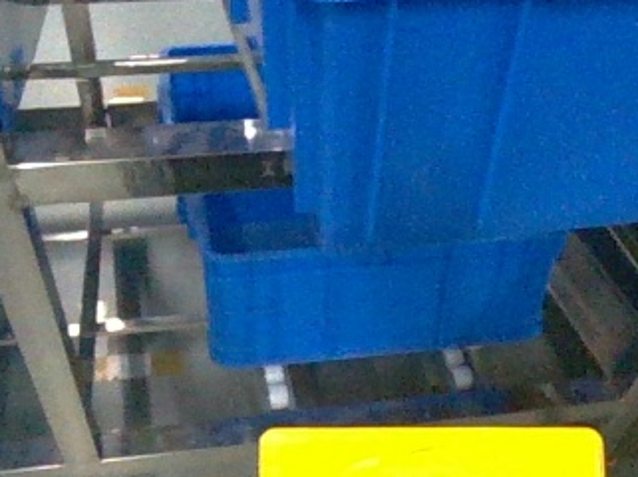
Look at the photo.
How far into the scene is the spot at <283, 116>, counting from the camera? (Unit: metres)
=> 0.542m
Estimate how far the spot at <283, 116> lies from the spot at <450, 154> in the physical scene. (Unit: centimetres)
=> 13.7cm
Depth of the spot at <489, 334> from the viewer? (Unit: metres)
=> 1.014m
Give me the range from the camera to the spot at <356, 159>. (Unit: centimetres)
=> 43.8cm
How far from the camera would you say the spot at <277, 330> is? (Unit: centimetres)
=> 94.4cm
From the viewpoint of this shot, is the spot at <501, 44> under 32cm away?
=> No
